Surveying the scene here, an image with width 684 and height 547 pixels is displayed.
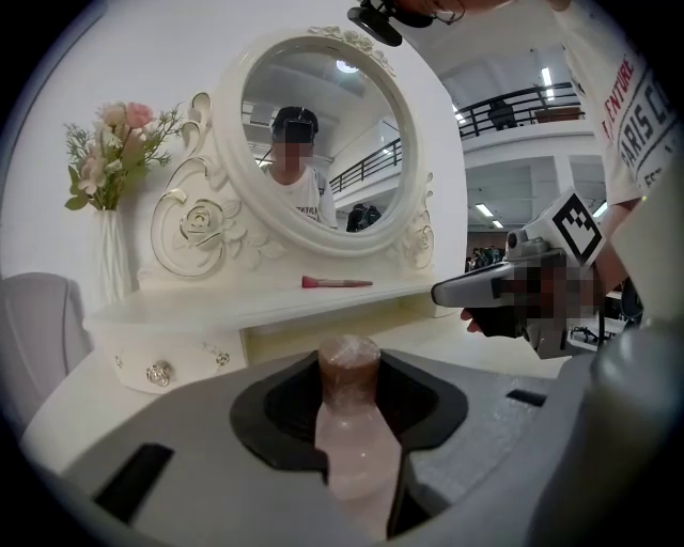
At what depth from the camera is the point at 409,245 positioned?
0.430 m

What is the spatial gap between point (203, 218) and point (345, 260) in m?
0.259

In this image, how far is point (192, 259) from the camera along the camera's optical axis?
7.37 inches

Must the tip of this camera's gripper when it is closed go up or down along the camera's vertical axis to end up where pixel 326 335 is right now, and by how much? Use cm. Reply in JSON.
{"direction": "down", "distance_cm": 6.8}

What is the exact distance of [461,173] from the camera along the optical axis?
666 mm

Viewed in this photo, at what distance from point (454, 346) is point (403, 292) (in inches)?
5.81

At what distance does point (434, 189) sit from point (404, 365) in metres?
0.595

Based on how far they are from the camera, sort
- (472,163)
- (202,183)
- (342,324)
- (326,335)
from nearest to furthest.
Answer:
(202,183) < (326,335) < (342,324) < (472,163)

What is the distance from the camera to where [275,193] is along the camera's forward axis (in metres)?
0.232

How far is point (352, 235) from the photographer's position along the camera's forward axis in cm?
32.4

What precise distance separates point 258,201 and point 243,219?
37 millimetres

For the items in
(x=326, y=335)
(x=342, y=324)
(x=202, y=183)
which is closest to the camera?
(x=202, y=183)

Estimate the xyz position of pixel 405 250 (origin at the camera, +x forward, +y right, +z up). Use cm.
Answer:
(42.7, 17.2, 6.0)

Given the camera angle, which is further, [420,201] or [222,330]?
[420,201]

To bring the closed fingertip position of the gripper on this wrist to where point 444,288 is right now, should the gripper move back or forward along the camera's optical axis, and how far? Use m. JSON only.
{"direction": "forward", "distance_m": 0.047}

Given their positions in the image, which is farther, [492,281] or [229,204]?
[229,204]

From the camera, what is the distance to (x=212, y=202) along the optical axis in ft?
0.623

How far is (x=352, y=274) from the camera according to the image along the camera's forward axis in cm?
34.6

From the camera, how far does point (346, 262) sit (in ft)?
1.093

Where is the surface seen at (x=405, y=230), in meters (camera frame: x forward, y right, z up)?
(0.410, 0.167, 0.113)

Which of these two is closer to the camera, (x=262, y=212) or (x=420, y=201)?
(x=262, y=212)

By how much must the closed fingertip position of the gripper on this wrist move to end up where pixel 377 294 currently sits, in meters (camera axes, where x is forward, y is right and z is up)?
(0.128, 0.044, 0.020)

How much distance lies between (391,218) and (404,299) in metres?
0.223

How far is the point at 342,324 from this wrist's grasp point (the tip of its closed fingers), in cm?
23.7

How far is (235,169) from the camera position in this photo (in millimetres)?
193

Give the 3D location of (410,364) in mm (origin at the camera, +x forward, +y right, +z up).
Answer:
(69, 33, -45)

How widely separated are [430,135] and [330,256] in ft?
1.990
